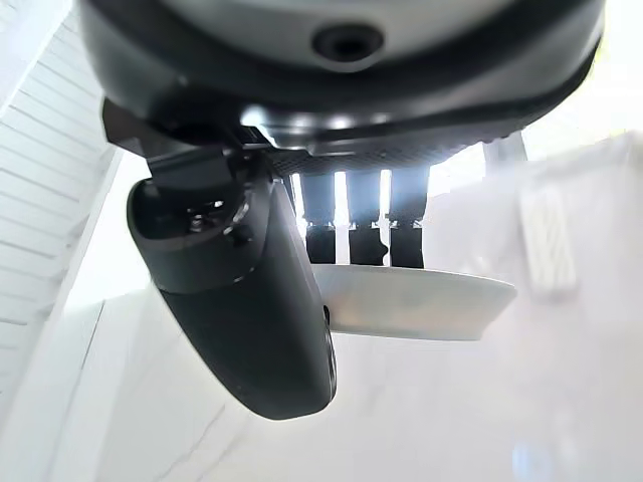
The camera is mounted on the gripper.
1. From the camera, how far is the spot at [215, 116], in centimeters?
5.1 centimeters from the camera.
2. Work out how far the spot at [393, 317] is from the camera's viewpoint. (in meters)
Roughly 0.119 meters from the viewpoint.
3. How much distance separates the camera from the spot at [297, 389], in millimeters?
About 85 millimeters.
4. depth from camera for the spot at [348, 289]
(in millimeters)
The camera is 114 millimeters from the spot at [348, 289].
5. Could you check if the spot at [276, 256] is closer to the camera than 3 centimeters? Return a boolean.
False
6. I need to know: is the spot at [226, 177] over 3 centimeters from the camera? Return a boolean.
True
